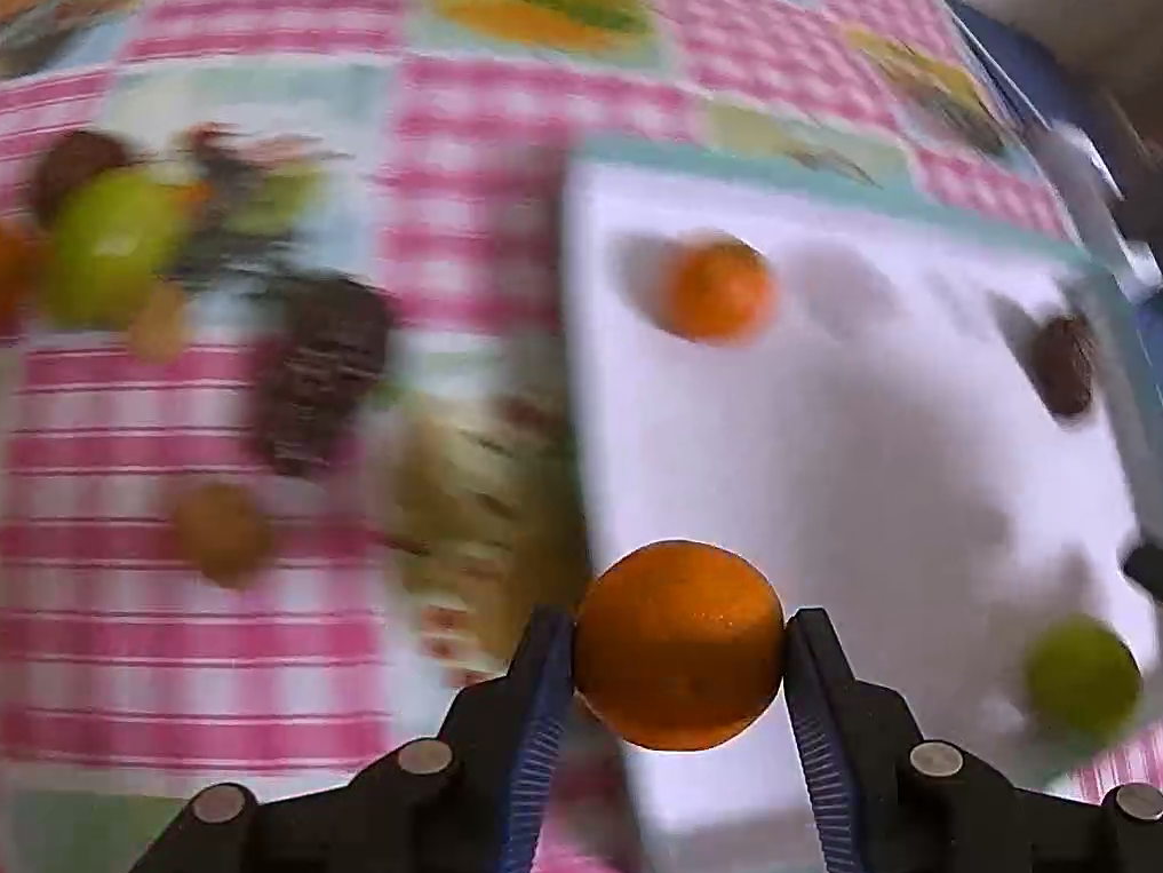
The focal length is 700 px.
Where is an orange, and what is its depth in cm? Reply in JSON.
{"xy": [680, 633], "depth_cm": 10.9}
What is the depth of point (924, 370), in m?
0.276
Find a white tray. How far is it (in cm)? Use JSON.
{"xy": [877, 452], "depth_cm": 25.1}
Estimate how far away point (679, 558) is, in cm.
11.7
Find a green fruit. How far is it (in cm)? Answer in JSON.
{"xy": [1081, 669], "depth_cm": 21.6}
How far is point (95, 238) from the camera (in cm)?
14.3
